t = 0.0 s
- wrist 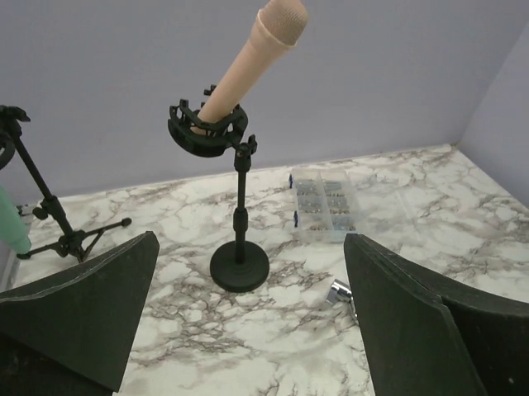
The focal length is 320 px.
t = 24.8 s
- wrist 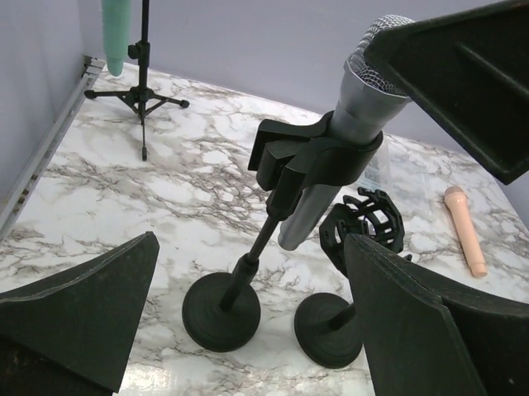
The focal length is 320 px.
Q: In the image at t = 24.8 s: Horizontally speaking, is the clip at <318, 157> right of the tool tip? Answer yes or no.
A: Yes
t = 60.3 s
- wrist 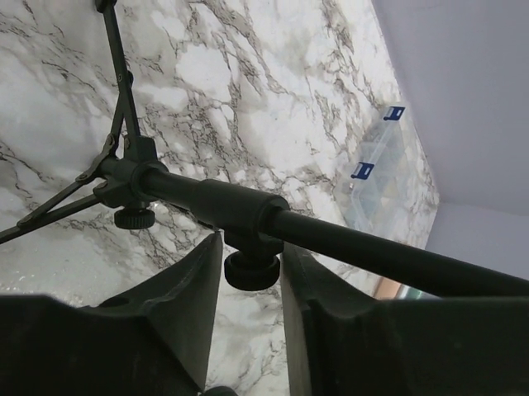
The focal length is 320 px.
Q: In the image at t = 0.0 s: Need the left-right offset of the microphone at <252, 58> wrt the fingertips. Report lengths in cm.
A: Left: 0.9 centimeters
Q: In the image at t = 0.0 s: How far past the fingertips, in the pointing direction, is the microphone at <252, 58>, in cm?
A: Roughly 25.7 centimeters
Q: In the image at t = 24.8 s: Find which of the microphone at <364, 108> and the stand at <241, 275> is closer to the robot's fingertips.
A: The microphone
